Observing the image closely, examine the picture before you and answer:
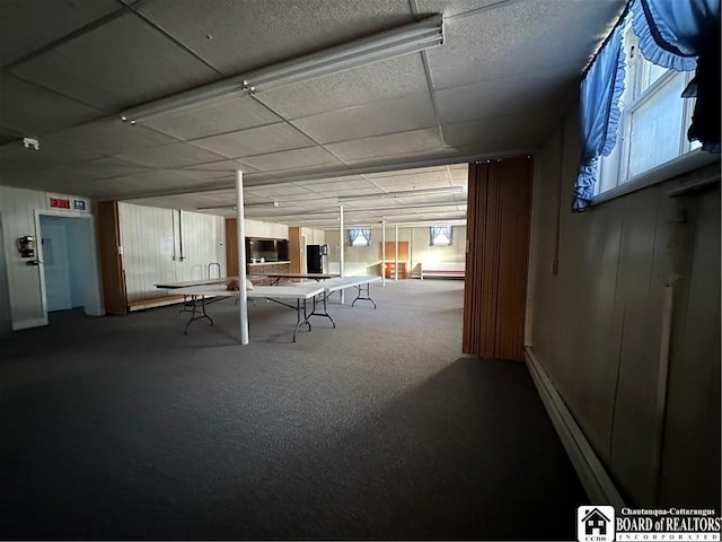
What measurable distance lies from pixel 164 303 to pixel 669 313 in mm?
8292

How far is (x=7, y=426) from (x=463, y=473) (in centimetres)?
319

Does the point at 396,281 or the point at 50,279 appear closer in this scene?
the point at 50,279

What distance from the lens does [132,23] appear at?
140 cm

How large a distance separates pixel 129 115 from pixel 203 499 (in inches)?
108

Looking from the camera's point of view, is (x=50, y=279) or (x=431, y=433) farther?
(x=50, y=279)

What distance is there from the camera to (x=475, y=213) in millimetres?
3428

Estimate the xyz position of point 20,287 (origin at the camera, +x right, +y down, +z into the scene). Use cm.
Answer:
(-586, 28, 488)

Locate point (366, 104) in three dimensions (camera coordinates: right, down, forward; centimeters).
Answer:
(4, -130, 221)

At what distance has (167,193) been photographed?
5.08 meters

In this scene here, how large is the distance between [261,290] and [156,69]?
321cm

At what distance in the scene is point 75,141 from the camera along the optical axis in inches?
114

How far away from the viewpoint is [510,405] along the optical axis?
7.61ft

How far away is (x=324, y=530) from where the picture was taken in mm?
1273

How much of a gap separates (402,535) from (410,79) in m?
2.52

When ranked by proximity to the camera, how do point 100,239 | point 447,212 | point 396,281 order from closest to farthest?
point 100,239
point 447,212
point 396,281

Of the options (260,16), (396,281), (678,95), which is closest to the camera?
(678,95)

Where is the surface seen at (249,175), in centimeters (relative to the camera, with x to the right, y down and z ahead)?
(-166, -142, 423)

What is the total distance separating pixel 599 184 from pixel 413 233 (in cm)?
1142

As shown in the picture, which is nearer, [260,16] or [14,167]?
[260,16]

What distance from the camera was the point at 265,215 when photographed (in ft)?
29.0

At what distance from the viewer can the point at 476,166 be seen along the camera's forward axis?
11.2 ft

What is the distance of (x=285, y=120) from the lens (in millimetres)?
2463
